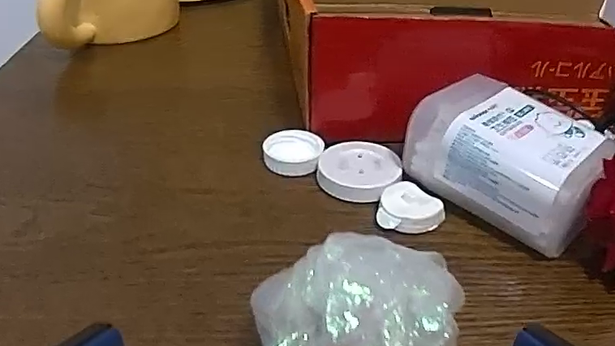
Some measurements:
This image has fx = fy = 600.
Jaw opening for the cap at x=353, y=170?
The width across the cap at x=353, y=170 works out to 1.5 in.

